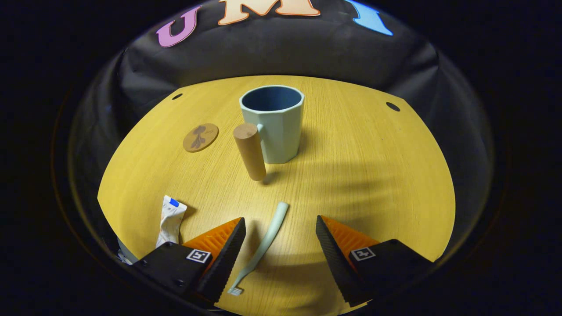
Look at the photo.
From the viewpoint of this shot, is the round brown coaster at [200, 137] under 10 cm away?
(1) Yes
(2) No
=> (2)
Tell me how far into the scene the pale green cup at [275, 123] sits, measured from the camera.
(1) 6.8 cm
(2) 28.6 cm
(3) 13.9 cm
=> (3)
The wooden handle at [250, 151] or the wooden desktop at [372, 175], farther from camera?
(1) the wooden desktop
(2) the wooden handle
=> (1)
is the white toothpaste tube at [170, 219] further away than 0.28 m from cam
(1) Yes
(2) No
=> (2)
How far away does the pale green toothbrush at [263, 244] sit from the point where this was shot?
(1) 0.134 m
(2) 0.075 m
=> (1)
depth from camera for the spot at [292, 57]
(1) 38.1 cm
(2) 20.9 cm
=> (1)
